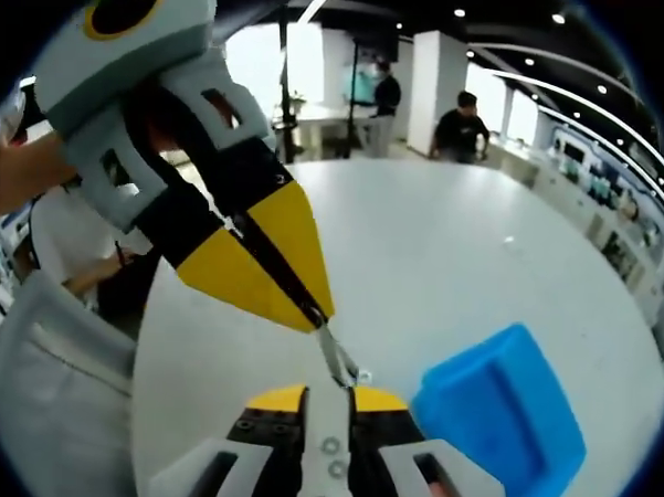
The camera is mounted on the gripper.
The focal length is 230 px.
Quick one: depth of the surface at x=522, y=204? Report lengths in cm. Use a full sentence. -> The surface at x=522, y=204 appears at a camera distance of 53.5 cm.
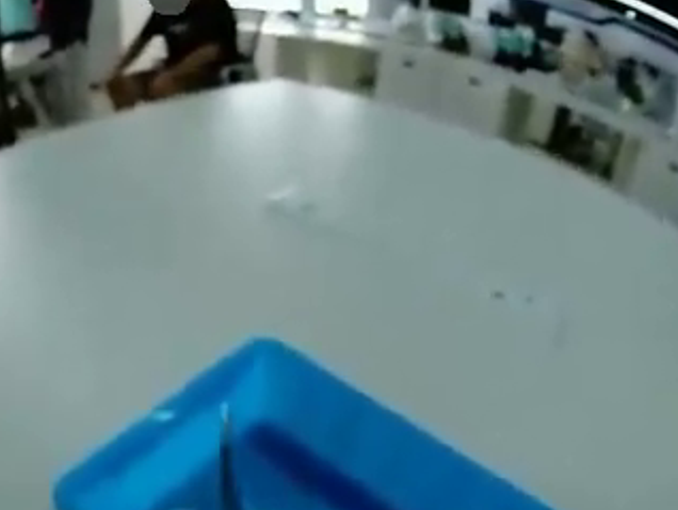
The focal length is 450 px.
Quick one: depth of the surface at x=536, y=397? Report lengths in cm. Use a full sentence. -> The surface at x=536, y=397 appears at a camera distance of 28.1 cm.
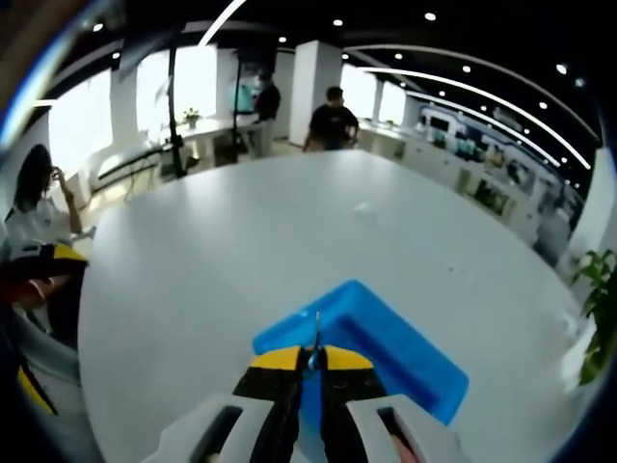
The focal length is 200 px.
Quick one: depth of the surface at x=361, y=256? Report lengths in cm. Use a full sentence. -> The surface at x=361, y=256 appears at a camera distance of 32.4 cm.
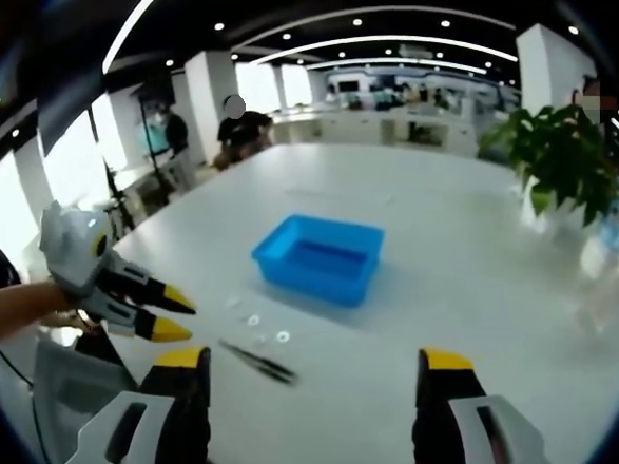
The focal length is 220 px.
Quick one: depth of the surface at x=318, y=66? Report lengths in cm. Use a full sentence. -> The surface at x=318, y=66 appears at a camera distance of 469.4 cm.
